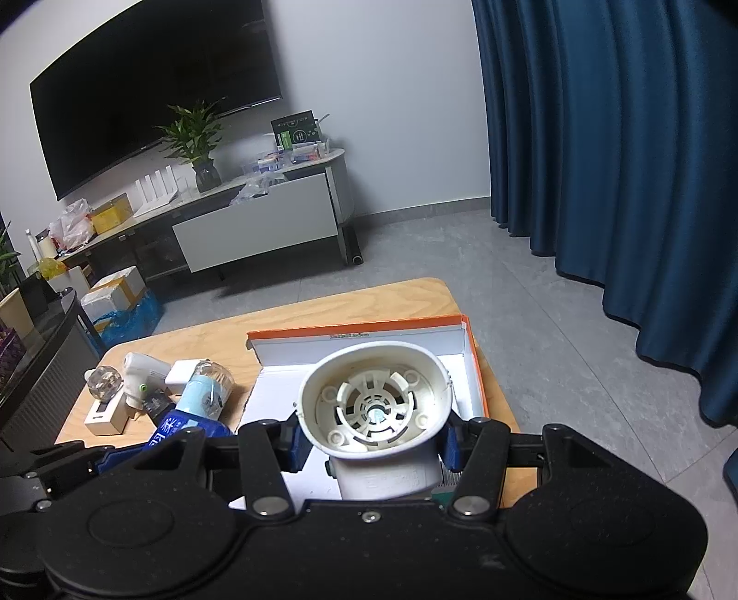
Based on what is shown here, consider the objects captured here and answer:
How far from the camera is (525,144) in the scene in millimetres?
1103

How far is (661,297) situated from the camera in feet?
1.970

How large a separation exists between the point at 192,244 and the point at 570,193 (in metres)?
1.348

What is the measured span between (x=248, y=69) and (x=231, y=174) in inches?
20.51

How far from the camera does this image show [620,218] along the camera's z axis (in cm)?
72.1

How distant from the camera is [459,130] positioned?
56.38 inches

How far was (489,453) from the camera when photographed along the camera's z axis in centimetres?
7.6

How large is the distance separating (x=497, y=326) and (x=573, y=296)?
31.5 cm

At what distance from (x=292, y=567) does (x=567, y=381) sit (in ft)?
2.797

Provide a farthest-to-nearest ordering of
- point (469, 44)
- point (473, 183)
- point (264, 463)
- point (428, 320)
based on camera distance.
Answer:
point (473, 183) → point (469, 44) → point (428, 320) → point (264, 463)

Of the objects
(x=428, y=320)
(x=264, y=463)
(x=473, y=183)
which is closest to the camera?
(x=264, y=463)

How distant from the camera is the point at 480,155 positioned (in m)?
1.508

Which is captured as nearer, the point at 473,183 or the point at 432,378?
the point at 432,378

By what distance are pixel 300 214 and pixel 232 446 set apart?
45.84 inches

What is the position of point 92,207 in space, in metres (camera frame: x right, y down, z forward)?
(-1.617, -0.693, 1.414)

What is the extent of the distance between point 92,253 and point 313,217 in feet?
4.003

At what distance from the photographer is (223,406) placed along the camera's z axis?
1.037 feet

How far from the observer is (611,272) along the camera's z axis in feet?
2.669

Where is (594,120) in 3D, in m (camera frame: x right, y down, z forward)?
(0.639, -0.591, 0.697)

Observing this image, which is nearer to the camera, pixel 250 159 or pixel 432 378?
pixel 432 378

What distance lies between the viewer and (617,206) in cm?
75.7

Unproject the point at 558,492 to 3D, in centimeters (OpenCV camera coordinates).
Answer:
(3.7, 3.3, 5.5)
